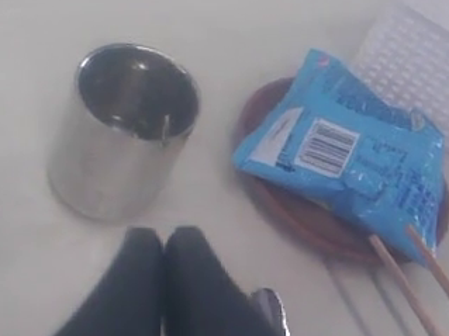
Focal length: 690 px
If the blue snack packet located at (332, 144) were knocked directly away from the cup located at (133, 110), would it slide toward the left or right edge of the picture?
=> Right.
Sorting the image centre and the blue snack packet located at (332, 144) by x ascending, which comes first, the centre or the object?
=> The centre.
Which way must the camera pan, left or right, for the cup located at (133, 110) to arrive at the middle of the frame?
=> Left.
